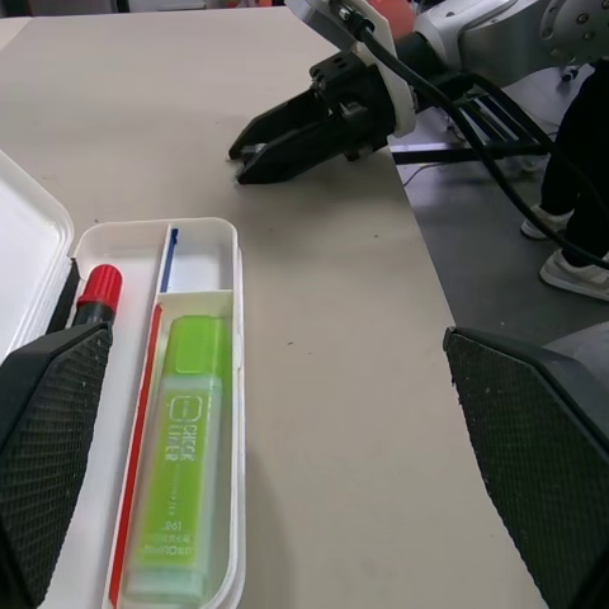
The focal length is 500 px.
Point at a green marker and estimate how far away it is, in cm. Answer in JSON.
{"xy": [168, 571], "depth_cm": 15.6}
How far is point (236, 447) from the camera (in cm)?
18.6
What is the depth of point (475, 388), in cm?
9.2
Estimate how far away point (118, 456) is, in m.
0.196
